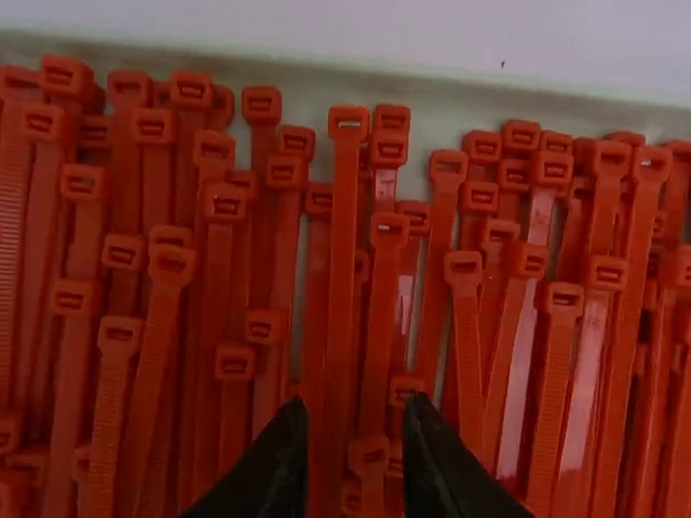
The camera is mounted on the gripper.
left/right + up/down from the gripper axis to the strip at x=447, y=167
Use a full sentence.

For the TCP to aim directly at the strip at x=447, y=167, the required in-plane correction is 2.4 centimeters right and 4.7 centimeters up.

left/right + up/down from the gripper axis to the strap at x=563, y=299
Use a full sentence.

For the TCP to aim directly at the strap at x=563, y=299, the required in-plane correction is 5.3 centimeters right and 1.7 centimeters up.

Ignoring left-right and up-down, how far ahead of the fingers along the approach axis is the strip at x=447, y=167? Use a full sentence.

Projected onto the approach axis, the distance from the fingertips to the strip at x=447, y=167 comes to 3.9 centimeters.

